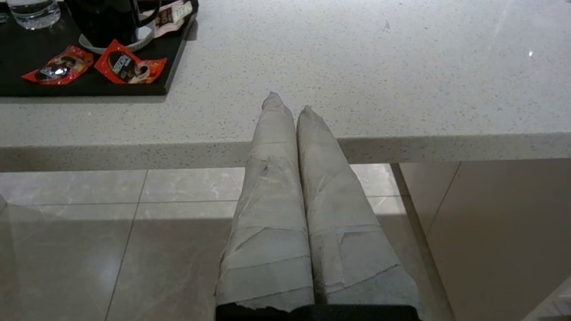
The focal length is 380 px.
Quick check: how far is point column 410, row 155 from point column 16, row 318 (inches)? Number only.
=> 49.5
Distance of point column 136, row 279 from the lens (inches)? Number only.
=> 46.3
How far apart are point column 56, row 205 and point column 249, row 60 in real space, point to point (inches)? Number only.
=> 48.2
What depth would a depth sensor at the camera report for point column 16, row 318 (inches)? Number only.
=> 42.8
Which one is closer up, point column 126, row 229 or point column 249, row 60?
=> point column 249, row 60
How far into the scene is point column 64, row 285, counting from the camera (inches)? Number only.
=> 45.5
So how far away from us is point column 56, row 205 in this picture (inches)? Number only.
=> 53.1
